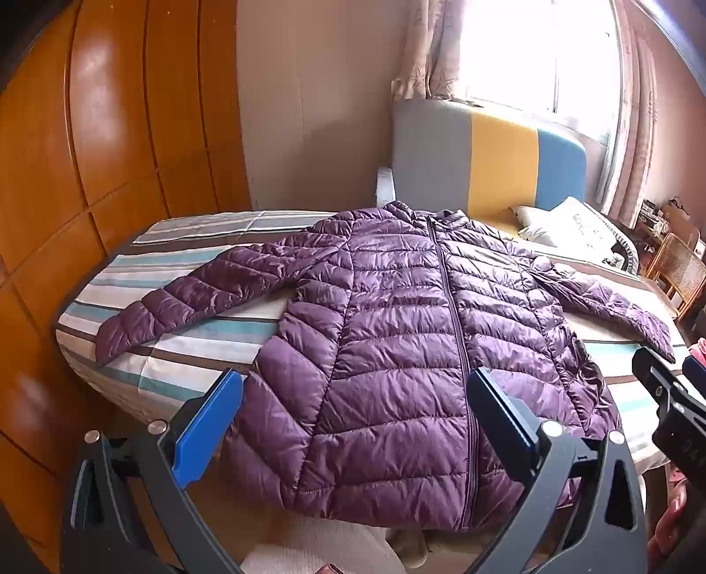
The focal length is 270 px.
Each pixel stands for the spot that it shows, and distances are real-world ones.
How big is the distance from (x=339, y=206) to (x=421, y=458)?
60.93 inches

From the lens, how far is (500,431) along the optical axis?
0.07 meters

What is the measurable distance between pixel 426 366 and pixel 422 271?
170 millimetres

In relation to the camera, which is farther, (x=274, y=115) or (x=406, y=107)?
(x=274, y=115)

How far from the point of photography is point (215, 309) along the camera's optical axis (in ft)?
1.19

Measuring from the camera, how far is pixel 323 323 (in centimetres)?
30.3

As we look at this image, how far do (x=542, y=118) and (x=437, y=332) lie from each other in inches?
63.92

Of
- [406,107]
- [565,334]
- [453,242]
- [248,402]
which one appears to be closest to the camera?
[248,402]

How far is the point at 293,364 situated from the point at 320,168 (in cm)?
144.7

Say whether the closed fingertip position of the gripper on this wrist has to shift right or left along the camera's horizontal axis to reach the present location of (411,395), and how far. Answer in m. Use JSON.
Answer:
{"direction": "right", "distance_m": 0.055}

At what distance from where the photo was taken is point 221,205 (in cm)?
136.1

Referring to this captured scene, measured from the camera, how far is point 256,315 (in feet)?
1.21

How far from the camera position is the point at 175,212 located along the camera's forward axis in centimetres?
102.6

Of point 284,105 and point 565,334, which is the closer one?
point 565,334

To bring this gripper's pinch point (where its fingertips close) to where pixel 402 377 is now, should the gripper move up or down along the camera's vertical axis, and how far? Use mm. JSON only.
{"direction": "down", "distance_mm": 43}

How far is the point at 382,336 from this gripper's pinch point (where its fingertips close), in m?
0.16

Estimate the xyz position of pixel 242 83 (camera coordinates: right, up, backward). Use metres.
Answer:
(-0.660, 1.280, -1.167)

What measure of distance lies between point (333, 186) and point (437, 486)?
1.56 m

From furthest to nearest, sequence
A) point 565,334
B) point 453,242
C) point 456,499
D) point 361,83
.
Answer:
point 361,83, point 453,242, point 565,334, point 456,499

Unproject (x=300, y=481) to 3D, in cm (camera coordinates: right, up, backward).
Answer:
(-4.3, -15.9, -19.0)

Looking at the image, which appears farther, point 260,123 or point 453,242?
point 260,123

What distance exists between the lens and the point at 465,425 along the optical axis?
206 millimetres

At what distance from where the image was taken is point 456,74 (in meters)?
0.88

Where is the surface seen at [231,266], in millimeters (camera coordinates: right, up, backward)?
(-196, 48, -415)

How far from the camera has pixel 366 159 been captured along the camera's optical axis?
1376mm

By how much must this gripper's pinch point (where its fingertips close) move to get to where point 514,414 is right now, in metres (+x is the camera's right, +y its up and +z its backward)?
(0.053, -0.004, 0.061)

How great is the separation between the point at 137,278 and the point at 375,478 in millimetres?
610
